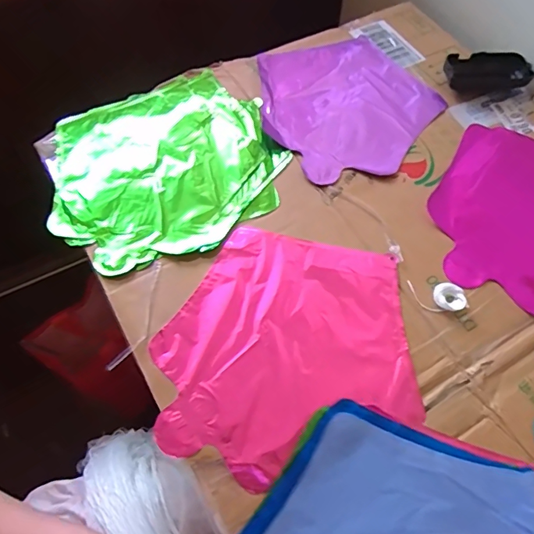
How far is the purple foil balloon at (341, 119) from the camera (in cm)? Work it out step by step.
Opposite edges: (261, 107), (446, 107)
True size ≈ 23.5 cm
Apparent size = 446 - 261 = 185 px
Focal length ≈ 450 px
Depth = focal length · true size / apparent size = 450 · 23.5 / 185 = 57.2 cm
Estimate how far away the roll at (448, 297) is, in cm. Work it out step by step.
Opposite edges: (433, 297), (466, 297)
True size ≈ 3.2 cm
Apparent size = 466 - 433 = 33 px
Depth = focal length · true size / apparent size = 450 · 3.2 / 33 = 43.6 cm
